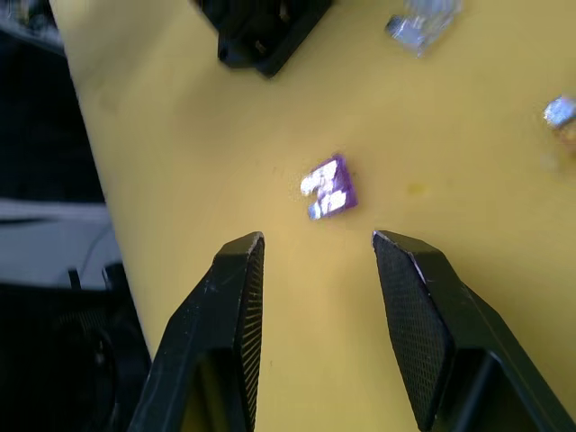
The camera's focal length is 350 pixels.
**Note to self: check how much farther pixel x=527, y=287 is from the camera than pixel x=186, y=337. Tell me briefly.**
The front-to-back separation from pixel x=186, y=337 back to pixel x=527, y=287 is 24mm.

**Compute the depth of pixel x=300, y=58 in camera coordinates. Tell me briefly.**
The camera is separated from pixel x=300, y=58 by 142mm.

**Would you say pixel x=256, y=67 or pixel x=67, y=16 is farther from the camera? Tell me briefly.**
Comparing pixel x=67, y=16 and pixel x=256, y=67, the more distant object is pixel x=67, y=16.

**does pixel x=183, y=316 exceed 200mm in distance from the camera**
No.

